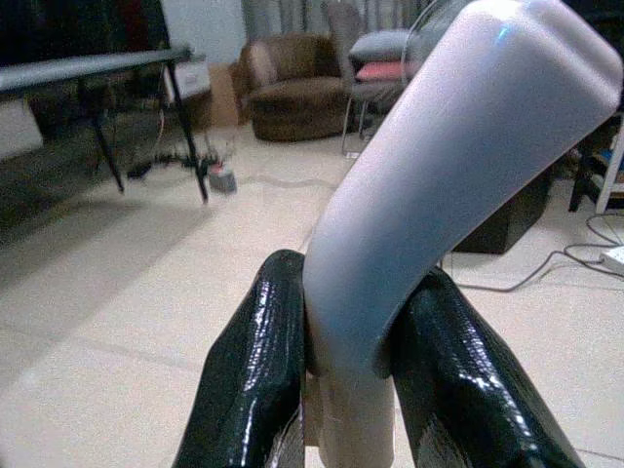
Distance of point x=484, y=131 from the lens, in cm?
6.0cm.
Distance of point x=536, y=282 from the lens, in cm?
103.6cm.
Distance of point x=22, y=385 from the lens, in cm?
92.1cm.
